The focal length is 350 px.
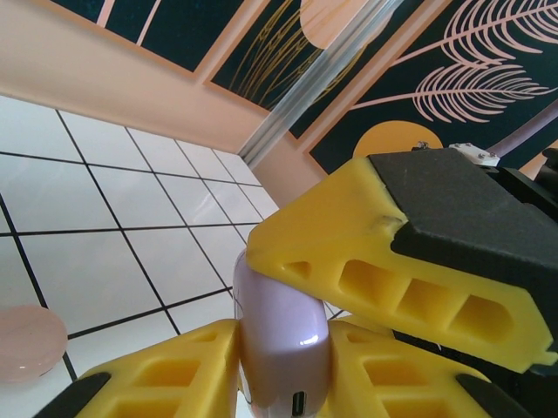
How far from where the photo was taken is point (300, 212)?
8.6 cm

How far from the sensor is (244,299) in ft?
0.273

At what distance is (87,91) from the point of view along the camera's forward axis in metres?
0.473

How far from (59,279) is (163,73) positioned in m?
0.366

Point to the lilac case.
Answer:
[281, 348]

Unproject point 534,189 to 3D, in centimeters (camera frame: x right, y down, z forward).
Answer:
(7.5, -0.6, 10.0)

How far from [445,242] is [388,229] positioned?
1.0 centimetres

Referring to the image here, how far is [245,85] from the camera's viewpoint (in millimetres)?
663

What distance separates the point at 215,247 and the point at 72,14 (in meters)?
0.325

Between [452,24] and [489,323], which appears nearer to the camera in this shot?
[489,323]

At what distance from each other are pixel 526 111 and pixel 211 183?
550mm

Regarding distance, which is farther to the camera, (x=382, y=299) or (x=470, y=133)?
(x=470, y=133)

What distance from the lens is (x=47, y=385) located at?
0.739 feet

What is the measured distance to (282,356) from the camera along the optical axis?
0.073 metres

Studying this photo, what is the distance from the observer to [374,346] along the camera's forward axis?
0.243 feet

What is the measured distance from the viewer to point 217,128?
0.710 meters

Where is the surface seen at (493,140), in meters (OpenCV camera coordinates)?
(0.383, -0.125, 0.605)

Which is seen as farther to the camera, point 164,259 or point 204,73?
point 204,73
